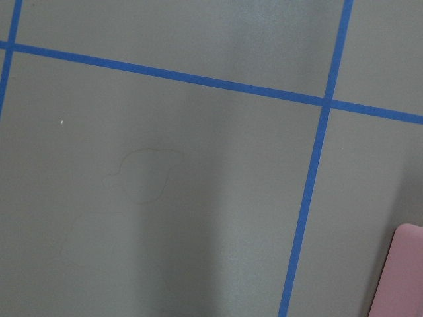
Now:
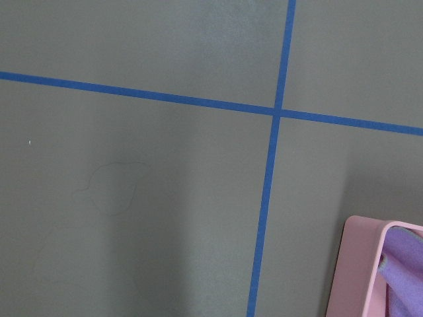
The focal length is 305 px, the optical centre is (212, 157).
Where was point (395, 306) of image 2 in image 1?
out of view
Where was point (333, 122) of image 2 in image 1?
[391, 117]
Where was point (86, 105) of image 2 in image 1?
[121, 86]
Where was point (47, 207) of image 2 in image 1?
[77, 190]
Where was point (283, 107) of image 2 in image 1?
[334, 98]
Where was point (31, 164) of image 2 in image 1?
[63, 144]
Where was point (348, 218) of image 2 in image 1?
[399, 225]
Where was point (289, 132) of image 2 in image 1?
[339, 126]
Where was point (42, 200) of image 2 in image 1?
[72, 182]
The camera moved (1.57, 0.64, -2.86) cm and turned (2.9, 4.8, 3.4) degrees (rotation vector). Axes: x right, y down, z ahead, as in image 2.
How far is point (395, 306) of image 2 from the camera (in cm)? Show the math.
In image 1: out of view, so can't triangulate
Depth ≈ 36.5 cm
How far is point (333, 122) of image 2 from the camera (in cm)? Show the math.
In image 1: (391, 117)
Lens distortion: small
With the camera's turn undone = (391, 117) rotated by (-2.9, -4.8, -3.4) degrees = (355, 125)
Shift in x = 355 − 333 = 22 px
Pixels from centre = 355 − 212 = 143 px
Depth = (focal length × move right − pixels from centre × move ahead) / shift = (305 × 1.57 − 143 × (-2.86)) / 22 = (478.85 − (-408.98)) / 22 = 887.83 / 22 = 40.4 cm
